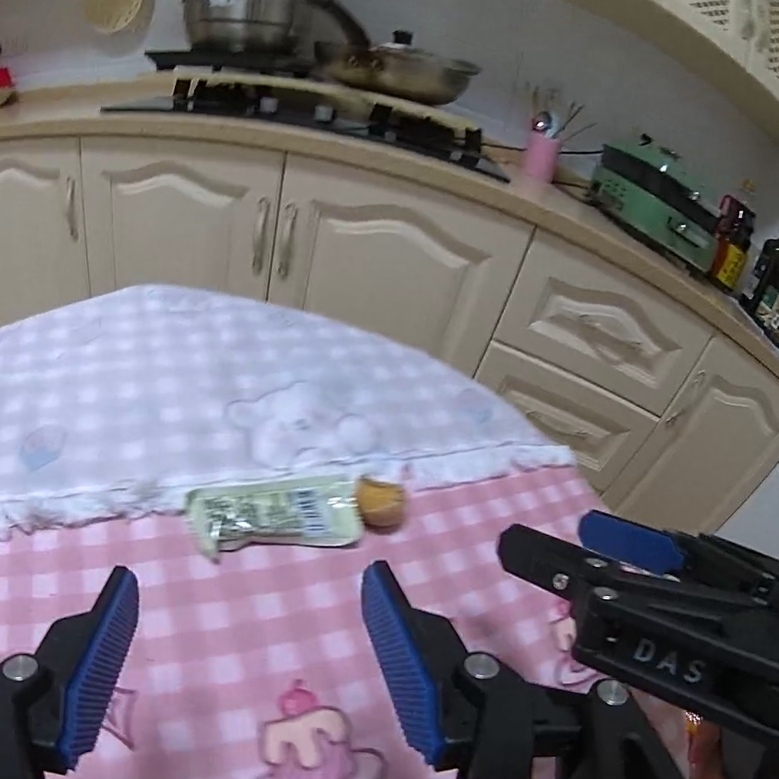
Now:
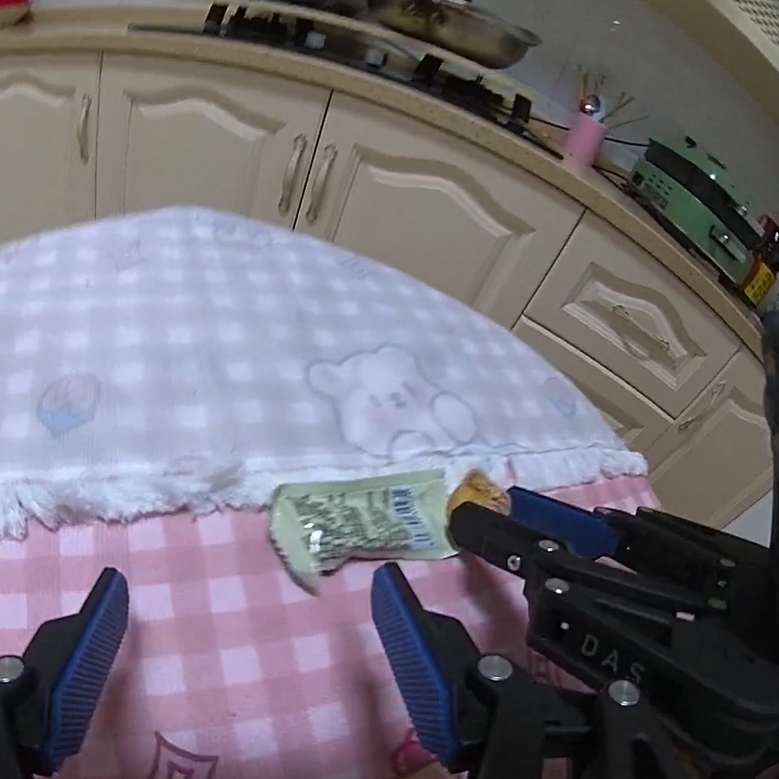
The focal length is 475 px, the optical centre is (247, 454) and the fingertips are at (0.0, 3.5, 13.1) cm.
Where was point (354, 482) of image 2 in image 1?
[258, 485]
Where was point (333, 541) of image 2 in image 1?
[229, 527]
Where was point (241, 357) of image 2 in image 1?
[173, 404]
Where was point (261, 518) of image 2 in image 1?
[180, 519]
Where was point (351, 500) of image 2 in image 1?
[257, 500]
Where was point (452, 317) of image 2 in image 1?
[368, 350]
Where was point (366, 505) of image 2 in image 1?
[270, 504]
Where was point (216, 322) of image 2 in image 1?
[156, 378]
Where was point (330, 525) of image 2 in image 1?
[228, 516]
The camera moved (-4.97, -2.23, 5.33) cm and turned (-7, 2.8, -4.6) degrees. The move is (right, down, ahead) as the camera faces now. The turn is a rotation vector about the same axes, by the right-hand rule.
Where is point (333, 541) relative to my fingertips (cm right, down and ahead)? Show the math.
Same point in image 1: (229, 527)
Lens distortion: small
Corrected for the turn = (229, 527) rotated by (7, -2.8, 4.6) degrees = (203, 466)
Parallax in x = 203 - 333 = -130 px
Pixels from centre = 203 - 247 = -44 px
Depth = (focal length * move right - pixels from centre * move ahead) / parallax = (475 * (-4.97) - (-44) * 5.33) / (-130) = (-2360.75 - (-234.52)) / (-130) = -2126.23 / (-130) = 16.4 cm
Right of the camera = (x - centre x) * depth / focal length = (333 - 247) * 16.4 / 475 = 3.0 cm
Down from the camera = (y - centre y) * depth / focal length = (541 - 454) * 16.4 / 475 = 3.0 cm
Offset = (right, down, depth) - fingertips = (3.0, 3.0, 16.4) - (0.0, 3.5, 13.1) = (3.0, -0.5, 3.3) cm
Is that point where the fingertips would close? no
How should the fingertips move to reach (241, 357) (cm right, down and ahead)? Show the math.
Same point in image 1: (173, 404)
Lens distortion: small
Corrected for the turn = (173, 404) rotated by (7, -2.8, 4.6) degrees = (154, 337)
Parallax in x = 154 - 241 = -87 px
Pixels from centre = 154 - 247 = -93 px
Depth = (focal length * move right - pixels from centre * move ahead) / parallax = (475 * (-4.97) - (-93) * 5.33) / (-87) = (-2360.75 - (-495.69)) / (-87) = -1865.06 / (-87) = 21.4 cm
Right of the camera = (x - centre x) * depth / focal length = (241 - 247) * 21.4 / 475 = -0.3 cm
Down from the camera = (y - centre y) * depth / focal length = (357 - 454) * 21.4 / 475 = -4.4 cm
Offset = (right, down, depth) - fingertips = (-0.3, -4.4, 21.4) - (0.0, 3.5, 13.1) = (-0.3, -7.9, 8.3) cm
Is that point where the fingertips would close? no
